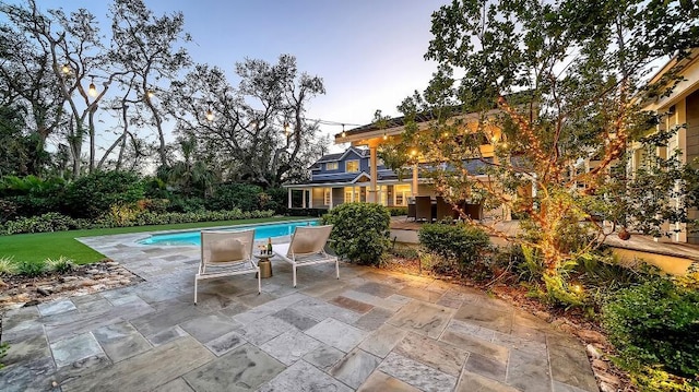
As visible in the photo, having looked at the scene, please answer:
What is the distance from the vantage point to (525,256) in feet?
12.9

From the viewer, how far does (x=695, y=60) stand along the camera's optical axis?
3.65 meters

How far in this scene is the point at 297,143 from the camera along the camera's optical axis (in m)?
23.5

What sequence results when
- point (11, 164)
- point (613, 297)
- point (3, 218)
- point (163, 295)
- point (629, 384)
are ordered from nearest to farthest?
1. point (629, 384)
2. point (613, 297)
3. point (163, 295)
4. point (3, 218)
5. point (11, 164)

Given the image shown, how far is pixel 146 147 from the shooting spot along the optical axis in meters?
22.9

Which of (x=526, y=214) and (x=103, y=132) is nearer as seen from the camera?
(x=526, y=214)

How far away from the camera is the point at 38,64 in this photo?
1529cm

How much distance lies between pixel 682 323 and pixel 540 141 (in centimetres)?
297

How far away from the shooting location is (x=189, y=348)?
2.35 m

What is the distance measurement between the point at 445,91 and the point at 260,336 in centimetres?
422

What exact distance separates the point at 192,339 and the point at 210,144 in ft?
74.6

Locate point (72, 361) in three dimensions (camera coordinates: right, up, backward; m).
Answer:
(-2.27, -1.36, -2.16)

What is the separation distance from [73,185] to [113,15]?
12083mm

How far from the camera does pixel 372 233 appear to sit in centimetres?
515

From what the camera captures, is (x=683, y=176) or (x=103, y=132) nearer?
(x=683, y=176)

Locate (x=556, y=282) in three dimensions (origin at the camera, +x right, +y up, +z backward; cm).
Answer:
(254, -106, -323)

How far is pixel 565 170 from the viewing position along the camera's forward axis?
4043 millimetres

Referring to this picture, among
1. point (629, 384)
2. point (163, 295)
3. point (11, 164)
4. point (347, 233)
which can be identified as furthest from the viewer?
point (11, 164)

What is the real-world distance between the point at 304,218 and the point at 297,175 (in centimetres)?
862

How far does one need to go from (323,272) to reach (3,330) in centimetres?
374

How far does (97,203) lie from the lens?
1148 cm

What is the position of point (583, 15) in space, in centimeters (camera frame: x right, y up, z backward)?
(269, 207, -302)

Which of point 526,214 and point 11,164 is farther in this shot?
point 11,164
